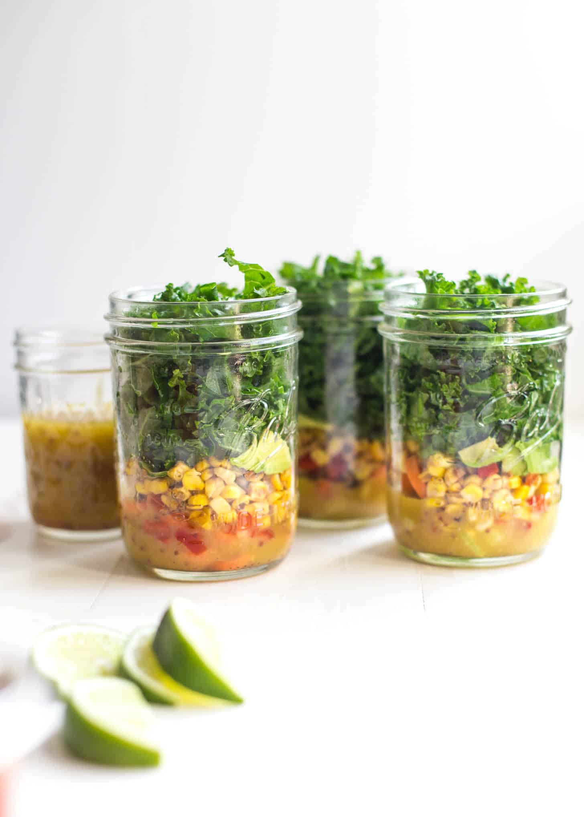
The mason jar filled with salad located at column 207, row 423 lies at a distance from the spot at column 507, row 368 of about 14.1 cm.
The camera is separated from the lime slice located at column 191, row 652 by 54.2 cm.
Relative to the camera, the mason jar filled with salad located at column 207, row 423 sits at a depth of 62.2 cm.
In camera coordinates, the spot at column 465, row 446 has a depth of 63.8 cm.
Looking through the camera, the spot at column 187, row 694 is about 54.8 cm away.
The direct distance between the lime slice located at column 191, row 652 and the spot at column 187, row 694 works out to 1.9 cm.
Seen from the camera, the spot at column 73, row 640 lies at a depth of 56.4 cm.
